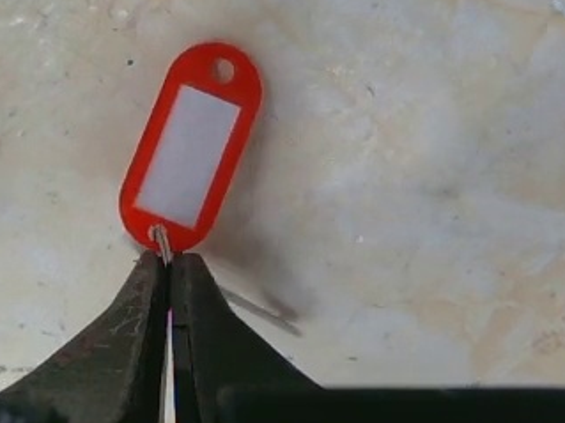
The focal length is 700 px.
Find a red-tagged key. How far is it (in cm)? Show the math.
Location: (199, 128)
Endpoints: (146, 129), (236, 165)
Apparent size = sqrt((236 - 146)**2 + (165 - 129)**2) = 97 px
Physical size ~ 2.2 cm
Distance from the camera = focal length * physical size / apparent size = 700 * 2.2 / 97 = 15.9 cm
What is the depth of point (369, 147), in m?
0.164
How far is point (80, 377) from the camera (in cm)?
8.2
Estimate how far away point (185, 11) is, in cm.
15.6
